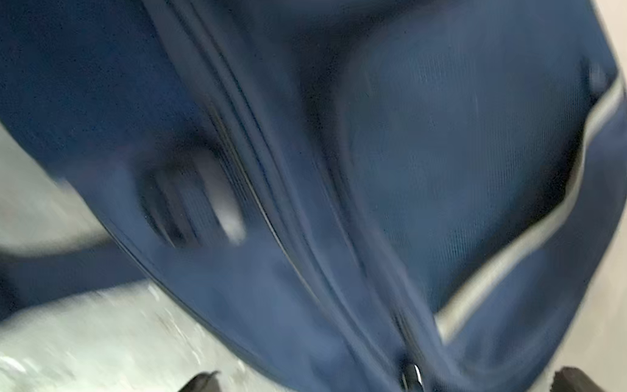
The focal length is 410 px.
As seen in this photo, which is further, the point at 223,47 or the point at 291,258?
the point at 291,258

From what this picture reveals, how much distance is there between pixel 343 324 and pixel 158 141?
9.3cm

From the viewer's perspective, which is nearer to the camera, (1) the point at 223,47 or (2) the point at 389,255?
(1) the point at 223,47

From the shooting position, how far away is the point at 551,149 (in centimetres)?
22.1

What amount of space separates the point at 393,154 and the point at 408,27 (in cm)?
5.0

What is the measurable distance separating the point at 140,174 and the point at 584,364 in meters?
0.858

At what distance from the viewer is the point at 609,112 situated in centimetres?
23.7

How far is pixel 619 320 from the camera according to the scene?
0.689 m

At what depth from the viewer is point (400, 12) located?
0.165 metres

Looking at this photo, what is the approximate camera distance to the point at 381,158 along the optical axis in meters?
0.156

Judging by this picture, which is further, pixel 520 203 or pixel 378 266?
pixel 520 203

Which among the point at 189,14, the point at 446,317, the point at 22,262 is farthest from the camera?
the point at 22,262

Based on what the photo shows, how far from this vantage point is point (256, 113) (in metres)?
0.135

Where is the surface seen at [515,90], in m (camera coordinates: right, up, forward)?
(0.108, 0.053, 0.201)

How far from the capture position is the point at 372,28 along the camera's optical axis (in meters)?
0.157

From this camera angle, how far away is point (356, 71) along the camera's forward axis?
5.83 inches

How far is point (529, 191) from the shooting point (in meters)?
0.212

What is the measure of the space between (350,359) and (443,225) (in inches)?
2.82

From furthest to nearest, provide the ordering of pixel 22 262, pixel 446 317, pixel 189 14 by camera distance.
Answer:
1. pixel 22 262
2. pixel 446 317
3. pixel 189 14

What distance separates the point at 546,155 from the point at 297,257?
0.162 meters

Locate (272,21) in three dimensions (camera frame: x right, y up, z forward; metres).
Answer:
(-0.013, 0.055, 0.138)

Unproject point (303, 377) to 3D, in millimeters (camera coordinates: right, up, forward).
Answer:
(-3, -79, 201)

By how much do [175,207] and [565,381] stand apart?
130 millimetres
